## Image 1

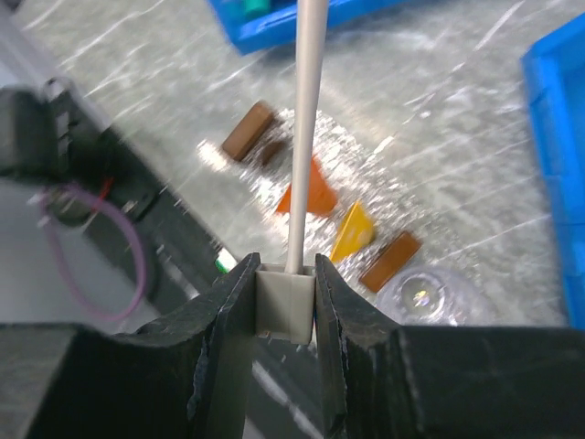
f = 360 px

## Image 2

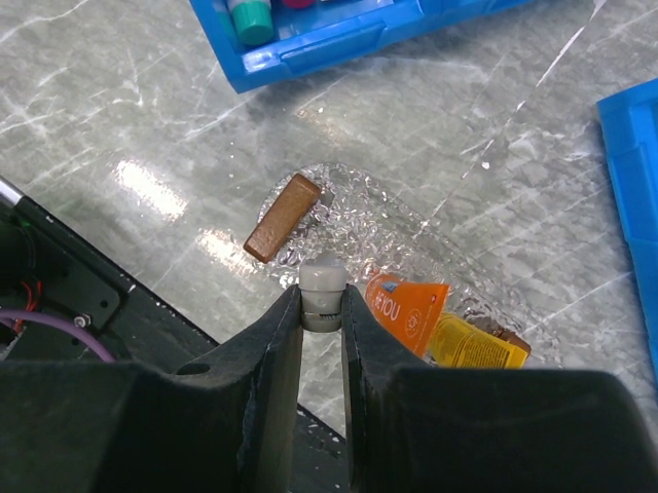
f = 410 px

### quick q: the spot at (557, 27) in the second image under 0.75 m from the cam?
yes

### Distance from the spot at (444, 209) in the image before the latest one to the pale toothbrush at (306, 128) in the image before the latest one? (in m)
0.277 m

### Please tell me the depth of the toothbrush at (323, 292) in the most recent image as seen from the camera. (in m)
0.137 m

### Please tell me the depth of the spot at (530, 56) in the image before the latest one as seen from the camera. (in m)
0.300 m

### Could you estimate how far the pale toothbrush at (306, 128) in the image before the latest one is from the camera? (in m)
0.125 m

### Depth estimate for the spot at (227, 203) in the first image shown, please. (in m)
0.418 m

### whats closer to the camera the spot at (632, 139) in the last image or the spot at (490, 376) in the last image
the spot at (490, 376) in the last image

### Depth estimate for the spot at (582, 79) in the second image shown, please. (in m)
0.329 m

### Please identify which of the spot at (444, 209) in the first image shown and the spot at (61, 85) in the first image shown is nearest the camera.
the spot at (444, 209) in the first image shown

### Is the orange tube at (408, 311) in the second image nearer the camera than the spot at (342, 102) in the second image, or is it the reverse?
the orange tube at (408, 311) in the second image

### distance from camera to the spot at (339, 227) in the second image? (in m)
0.333 m

